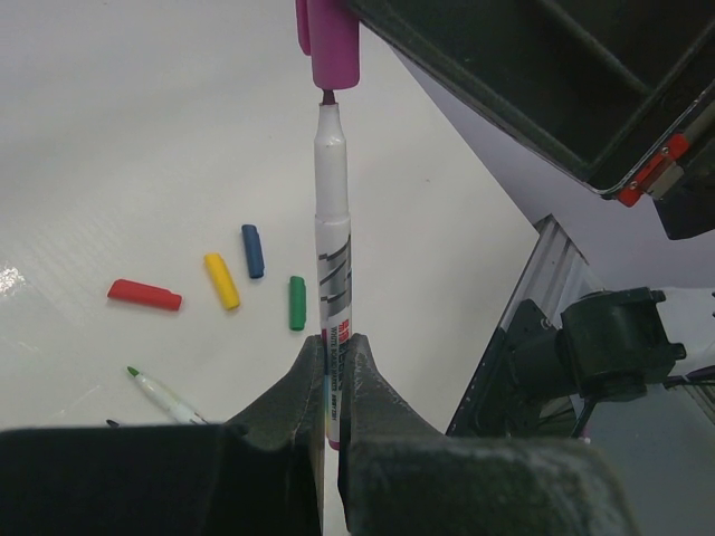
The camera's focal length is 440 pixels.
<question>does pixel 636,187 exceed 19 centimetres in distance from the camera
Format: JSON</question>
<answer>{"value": false}</answer>
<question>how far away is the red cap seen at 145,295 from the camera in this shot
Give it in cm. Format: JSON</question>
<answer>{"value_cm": 27.1}</answer>
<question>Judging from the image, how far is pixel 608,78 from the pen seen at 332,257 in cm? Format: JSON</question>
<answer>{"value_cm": 8.1}</answer>
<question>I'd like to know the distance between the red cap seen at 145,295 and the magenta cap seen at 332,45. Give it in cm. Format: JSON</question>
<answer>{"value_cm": 22.8}</answer>
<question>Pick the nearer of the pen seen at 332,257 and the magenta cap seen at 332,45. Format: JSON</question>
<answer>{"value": "magenta cap"}</answer>
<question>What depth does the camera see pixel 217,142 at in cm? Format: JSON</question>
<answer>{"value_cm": 36.0}</answer>
